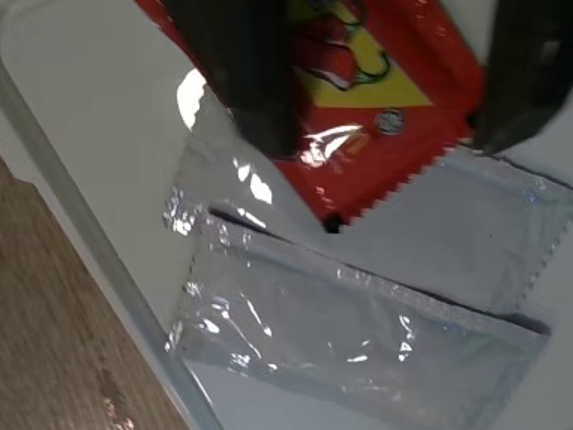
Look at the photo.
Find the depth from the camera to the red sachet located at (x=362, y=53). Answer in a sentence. The distance from the camera to the red sachet located at (x=362, y=53) is 102 mm.
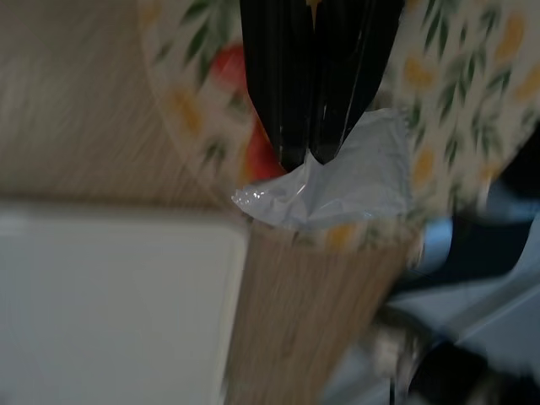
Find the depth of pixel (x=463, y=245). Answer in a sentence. The distance from the camera to pixel (x=463, y=245) is 160 mm.
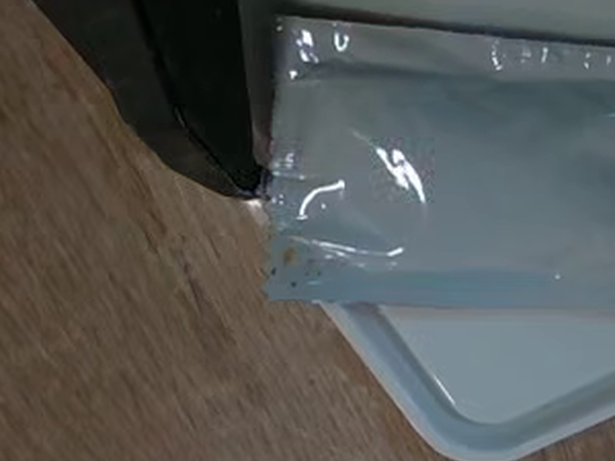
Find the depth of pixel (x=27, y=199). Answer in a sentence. The distance from the camera to pixel (x=27, y=199) is 136 mm.
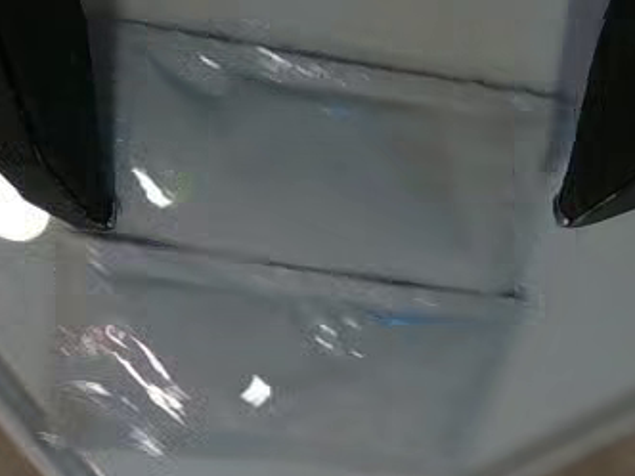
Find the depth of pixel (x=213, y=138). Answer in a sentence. The distance from the camera to pixel (x=213, y=138) is 113 mm.
